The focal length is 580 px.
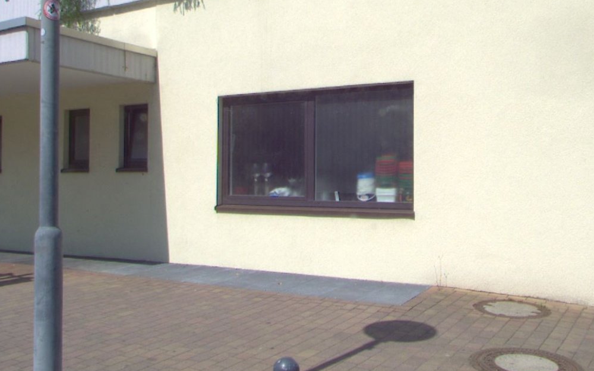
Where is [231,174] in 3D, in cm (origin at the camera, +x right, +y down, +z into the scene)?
(-91, -15, 833)

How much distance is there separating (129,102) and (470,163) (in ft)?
17.9

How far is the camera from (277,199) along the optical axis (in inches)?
310

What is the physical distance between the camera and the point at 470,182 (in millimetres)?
6458

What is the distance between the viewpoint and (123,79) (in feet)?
29.5

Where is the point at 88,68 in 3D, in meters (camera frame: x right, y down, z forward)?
(-2.76, -1.50, 7.90)

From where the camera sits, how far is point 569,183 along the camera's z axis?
591 centimetres

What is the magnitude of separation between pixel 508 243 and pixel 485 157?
94 cm

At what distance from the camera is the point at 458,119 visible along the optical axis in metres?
6.50

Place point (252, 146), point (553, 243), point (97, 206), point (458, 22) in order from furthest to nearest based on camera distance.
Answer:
point (252, 146) > point (97, 206) > point (458, 22) > point (553, 243)

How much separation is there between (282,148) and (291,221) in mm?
3995

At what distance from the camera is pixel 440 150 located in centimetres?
661

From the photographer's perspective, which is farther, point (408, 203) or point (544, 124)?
point (408, 203)

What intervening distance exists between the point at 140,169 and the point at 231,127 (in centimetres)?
170

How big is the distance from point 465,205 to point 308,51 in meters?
2.79

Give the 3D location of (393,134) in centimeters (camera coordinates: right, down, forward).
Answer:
(119, -60, 703)

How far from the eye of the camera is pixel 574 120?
5885 mm

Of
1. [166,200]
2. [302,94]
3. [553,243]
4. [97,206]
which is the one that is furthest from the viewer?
[97,206]

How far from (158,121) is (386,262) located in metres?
4.13

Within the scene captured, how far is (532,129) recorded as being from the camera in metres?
6.10

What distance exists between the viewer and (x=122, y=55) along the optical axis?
837cm

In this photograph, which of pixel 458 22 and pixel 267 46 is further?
pixel 267 46

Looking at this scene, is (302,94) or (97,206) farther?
(97,206)
